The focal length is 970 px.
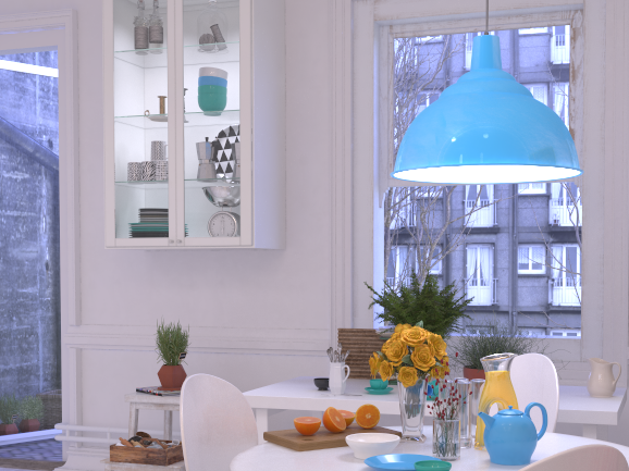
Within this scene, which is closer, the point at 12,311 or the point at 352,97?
the point at 352,97

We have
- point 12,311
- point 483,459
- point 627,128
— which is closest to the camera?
point 483,459

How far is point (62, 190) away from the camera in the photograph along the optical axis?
18.1 ft

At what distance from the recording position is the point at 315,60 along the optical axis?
4.95 metres

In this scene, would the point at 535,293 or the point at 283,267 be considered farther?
the point at 535,293

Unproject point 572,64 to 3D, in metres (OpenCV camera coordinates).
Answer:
(1.24, -0.81, 4.63)

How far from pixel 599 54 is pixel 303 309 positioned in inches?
74.3

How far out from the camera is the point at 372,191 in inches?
191

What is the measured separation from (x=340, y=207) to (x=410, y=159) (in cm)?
214

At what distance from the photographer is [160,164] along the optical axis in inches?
189

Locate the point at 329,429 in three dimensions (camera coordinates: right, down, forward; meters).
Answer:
(0.04, 0.56, 2.78)

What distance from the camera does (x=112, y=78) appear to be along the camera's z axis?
16.1 ft

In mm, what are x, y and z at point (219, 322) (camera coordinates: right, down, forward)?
(-501, 460, 5096)

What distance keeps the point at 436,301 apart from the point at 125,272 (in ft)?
6.47

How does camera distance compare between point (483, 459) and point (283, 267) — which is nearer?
point (483, 459)

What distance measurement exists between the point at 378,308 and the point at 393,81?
3.80 feet

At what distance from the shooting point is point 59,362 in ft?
21.1

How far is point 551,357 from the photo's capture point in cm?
451

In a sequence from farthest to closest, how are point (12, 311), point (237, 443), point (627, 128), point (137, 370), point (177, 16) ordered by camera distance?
point (12, 311) → point (137, 370) → point (177, 16) → point (627, 128) → point (237, 443)

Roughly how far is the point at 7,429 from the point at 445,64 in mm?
3578

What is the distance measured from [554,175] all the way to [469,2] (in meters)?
1.96

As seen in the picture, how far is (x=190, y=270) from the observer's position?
5162 millimetres

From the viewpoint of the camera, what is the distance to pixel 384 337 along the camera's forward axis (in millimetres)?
4296
